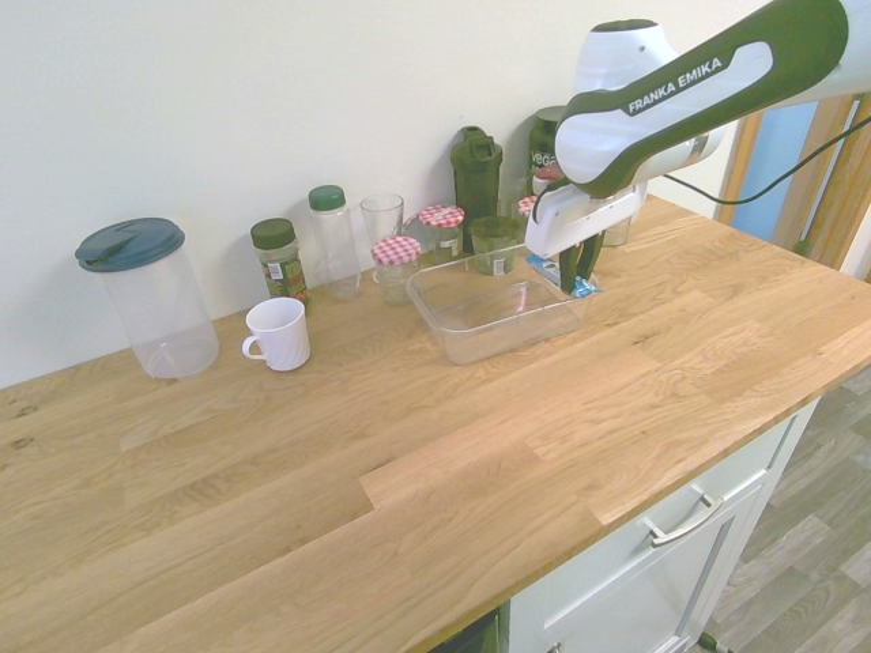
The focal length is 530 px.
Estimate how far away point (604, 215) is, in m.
0.703
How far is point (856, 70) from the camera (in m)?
0.343
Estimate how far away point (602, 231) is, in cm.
73.5
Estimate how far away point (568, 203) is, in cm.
64.1
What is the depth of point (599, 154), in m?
0.486
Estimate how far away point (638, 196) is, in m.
0.728
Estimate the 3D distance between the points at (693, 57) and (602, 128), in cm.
9.2
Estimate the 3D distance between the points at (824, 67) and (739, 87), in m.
0.049
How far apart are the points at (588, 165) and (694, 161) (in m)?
0.127
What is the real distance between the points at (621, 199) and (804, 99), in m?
0.331
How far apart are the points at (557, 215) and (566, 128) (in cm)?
14.6
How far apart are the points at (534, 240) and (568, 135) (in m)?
0.178
